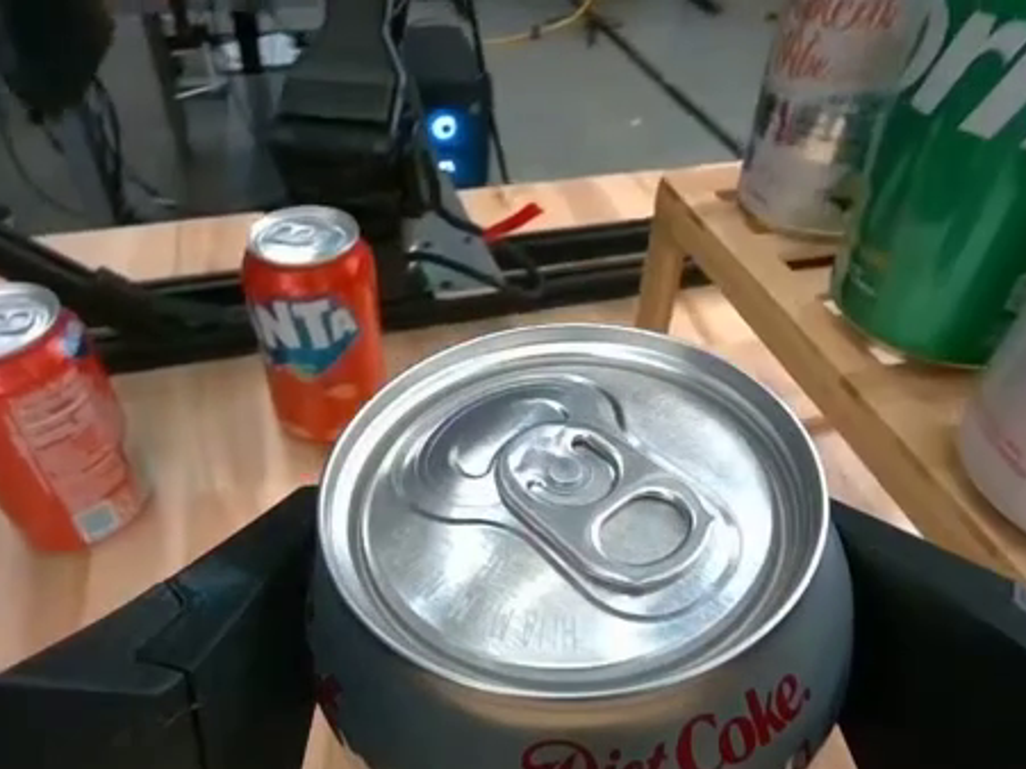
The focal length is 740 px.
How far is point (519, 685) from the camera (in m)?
0.067
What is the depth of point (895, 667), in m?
0.080
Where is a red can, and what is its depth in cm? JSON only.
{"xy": [10, 371], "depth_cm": 29.0}
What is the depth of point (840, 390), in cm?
22.6
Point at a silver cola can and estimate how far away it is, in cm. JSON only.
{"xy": [581, 592], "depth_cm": 7.3}
